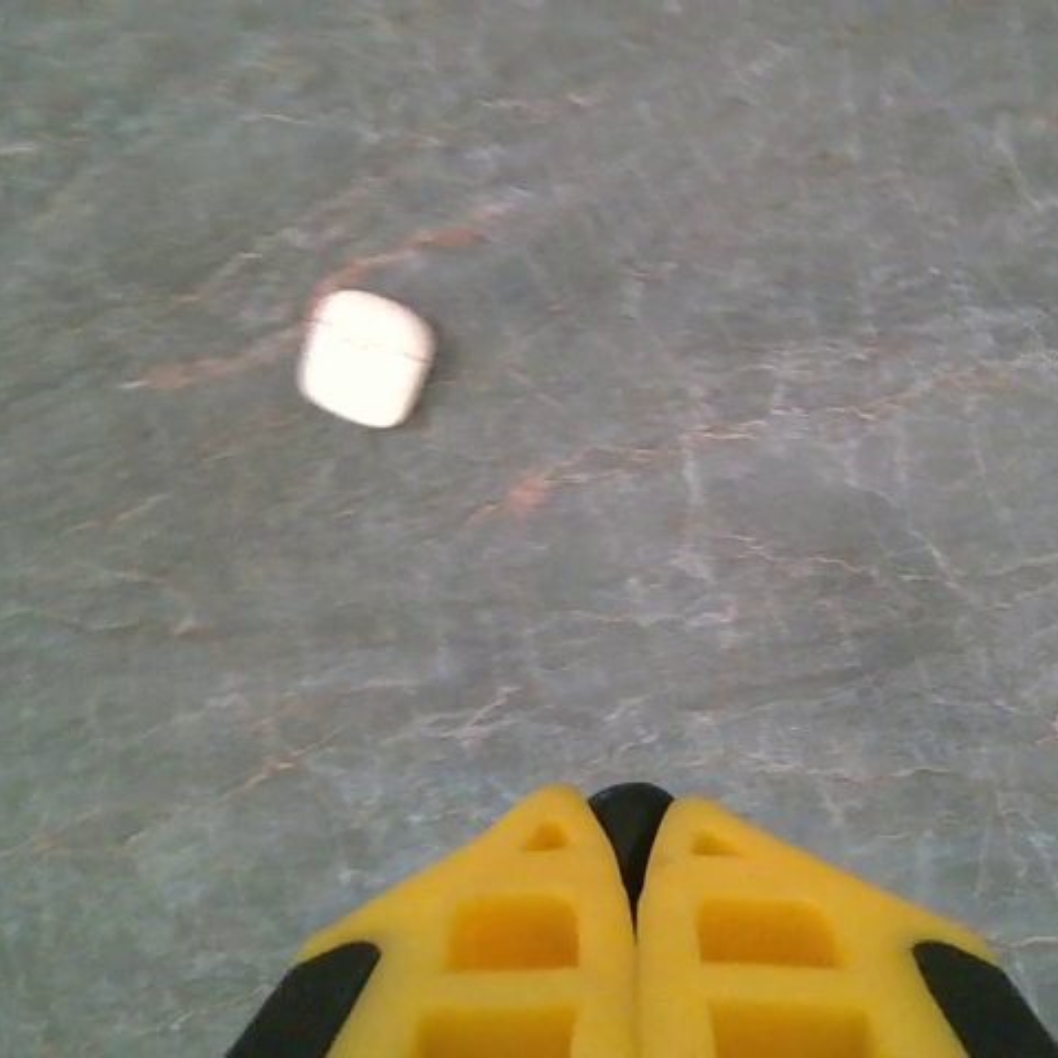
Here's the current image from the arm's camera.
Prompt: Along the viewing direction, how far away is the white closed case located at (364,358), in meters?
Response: 0.305 m.

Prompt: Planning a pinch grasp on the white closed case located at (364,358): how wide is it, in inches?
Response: 1.9 in.

